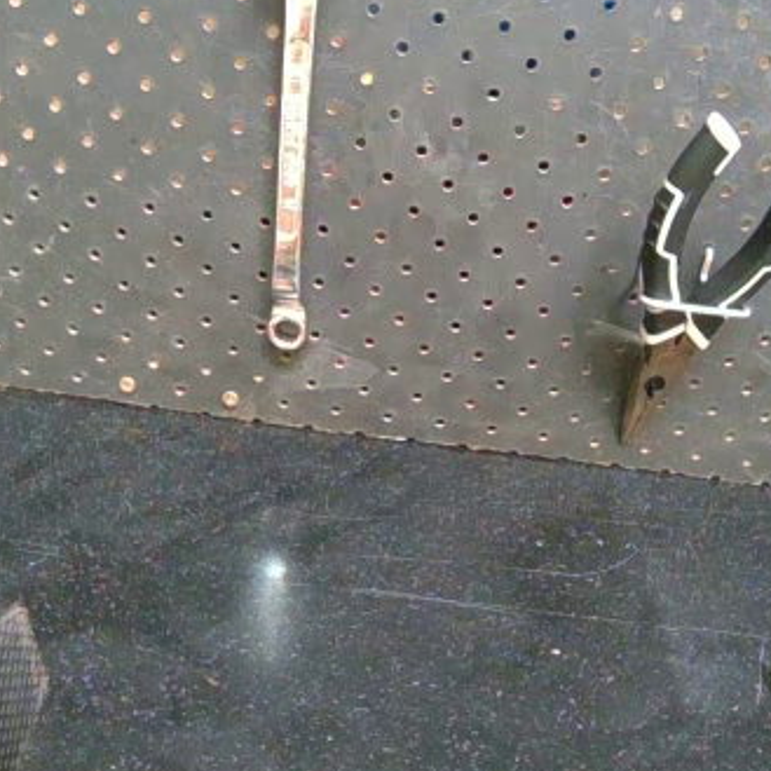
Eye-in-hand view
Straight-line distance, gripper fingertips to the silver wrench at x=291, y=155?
The fingertips are 25.8 cm from the silver wrench at x=291, y=155.
